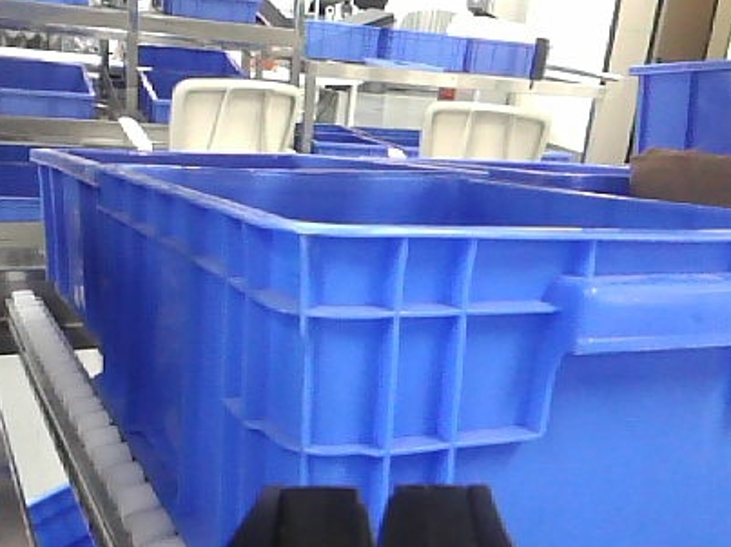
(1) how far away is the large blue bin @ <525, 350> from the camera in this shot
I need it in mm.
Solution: 338 mm
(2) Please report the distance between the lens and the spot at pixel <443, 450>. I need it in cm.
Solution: 33 cm
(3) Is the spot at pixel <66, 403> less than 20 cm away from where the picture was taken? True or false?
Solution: false
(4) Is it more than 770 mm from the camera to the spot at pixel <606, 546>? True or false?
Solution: false
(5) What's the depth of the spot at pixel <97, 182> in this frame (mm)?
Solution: 593 mm
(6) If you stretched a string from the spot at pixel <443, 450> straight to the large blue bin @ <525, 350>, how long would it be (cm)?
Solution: 5 cm
